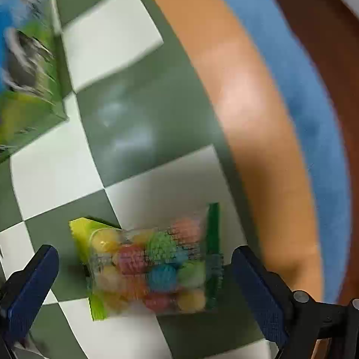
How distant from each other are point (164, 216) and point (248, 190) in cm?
5.0

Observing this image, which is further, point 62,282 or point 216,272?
point 62,282

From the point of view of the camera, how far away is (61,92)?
0.457ft

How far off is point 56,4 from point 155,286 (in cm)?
23.8

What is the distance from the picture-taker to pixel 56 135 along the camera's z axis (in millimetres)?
145

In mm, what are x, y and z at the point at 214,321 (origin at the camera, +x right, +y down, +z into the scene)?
(27, 94, 133)

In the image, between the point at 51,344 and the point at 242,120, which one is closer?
the point at 242,120

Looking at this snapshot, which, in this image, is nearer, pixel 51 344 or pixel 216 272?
pixel 216 272

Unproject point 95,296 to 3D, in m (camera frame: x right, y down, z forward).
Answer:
(-0.051, 0.075, 0.127)

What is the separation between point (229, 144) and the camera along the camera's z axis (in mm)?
130

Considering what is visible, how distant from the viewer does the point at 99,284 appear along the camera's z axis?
0.123 meters

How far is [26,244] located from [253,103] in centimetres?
19.9

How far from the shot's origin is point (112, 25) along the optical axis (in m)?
0.137

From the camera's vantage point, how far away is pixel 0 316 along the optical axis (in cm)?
5.1

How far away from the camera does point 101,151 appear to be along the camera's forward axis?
141 millimetres

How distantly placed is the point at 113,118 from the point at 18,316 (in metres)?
0.122

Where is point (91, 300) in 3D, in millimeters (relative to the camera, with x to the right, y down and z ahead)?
(-54, 78, 127)

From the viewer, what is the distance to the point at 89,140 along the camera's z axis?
142 millimetres

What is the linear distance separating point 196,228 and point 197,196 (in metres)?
0.019

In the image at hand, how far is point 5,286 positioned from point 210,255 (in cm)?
9.8

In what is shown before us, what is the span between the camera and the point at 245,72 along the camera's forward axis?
132 mm
